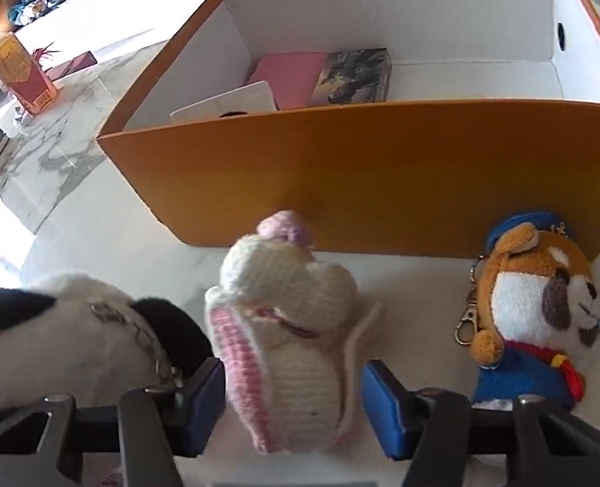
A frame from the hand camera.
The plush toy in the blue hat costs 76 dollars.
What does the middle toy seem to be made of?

It seems to be made of knitted or crocheted yarn.

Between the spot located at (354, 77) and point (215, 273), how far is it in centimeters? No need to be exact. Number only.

20

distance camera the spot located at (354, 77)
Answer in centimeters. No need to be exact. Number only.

37

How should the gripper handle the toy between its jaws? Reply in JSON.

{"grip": "gentle", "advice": "Squeeze the soft body lightly and avoid snagging the yarn."}

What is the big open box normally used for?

It is normally used for storing or carrying things.

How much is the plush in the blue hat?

It costs 76 dollars.

